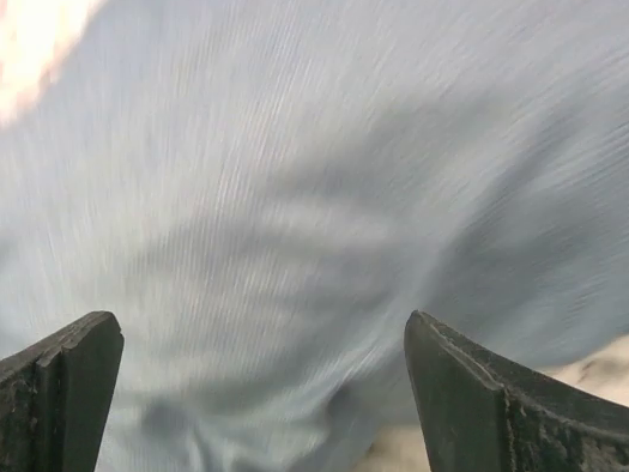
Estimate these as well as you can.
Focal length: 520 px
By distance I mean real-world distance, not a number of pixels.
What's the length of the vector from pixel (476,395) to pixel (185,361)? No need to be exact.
Straight line: 17cm.

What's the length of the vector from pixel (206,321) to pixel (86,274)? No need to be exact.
Straight line: 7cm.

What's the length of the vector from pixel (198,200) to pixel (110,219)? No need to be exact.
Straight line: 5cm.

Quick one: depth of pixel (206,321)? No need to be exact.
The depth is 23cm.

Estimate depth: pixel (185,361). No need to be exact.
I'd estimate 24cm.

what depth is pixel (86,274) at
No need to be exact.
It's roughly 24cm from the lens.

